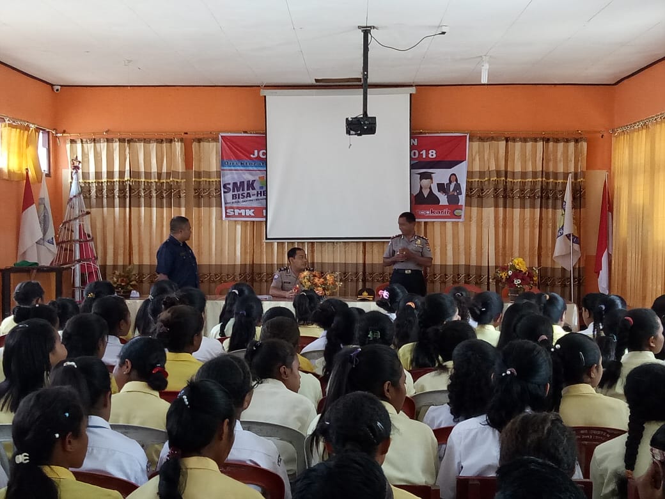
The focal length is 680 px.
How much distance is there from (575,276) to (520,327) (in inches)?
225

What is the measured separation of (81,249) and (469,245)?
16.7 ft

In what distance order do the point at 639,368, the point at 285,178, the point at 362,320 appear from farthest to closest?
the point at 285,178 → the point at 362,320 → the point at 639,368

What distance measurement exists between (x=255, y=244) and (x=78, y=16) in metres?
3.82

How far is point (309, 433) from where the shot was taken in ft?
8.45

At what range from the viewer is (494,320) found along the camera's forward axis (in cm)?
520

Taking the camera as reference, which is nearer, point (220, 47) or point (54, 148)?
point (220, 47)

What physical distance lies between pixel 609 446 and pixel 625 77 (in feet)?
24.0

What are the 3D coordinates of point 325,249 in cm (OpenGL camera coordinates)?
(-10, 0, -903)

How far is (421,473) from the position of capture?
93.4 inches

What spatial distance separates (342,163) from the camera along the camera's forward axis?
887 centimetres

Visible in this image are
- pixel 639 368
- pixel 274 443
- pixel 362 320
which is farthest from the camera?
pixel 362 320

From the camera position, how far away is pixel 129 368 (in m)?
2.94

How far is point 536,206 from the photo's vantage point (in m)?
8.94

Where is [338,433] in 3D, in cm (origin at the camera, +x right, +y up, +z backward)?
(2, -50, -186)

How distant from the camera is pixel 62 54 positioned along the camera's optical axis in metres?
7.46

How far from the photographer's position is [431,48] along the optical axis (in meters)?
7.21

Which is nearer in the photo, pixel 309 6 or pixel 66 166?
pixel 309 6

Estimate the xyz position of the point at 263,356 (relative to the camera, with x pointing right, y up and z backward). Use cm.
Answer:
(-31, -47, -300)

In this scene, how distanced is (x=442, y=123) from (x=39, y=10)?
507 centimetres

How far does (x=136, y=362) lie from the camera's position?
2904mm

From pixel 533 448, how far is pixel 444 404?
133 cm
